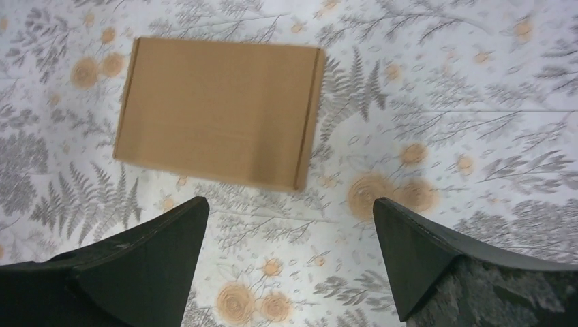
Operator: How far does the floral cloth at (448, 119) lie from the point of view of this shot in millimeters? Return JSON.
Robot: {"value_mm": 268}
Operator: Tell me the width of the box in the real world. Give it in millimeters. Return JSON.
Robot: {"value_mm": 133}
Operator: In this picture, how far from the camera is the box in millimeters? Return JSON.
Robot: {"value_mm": 283}
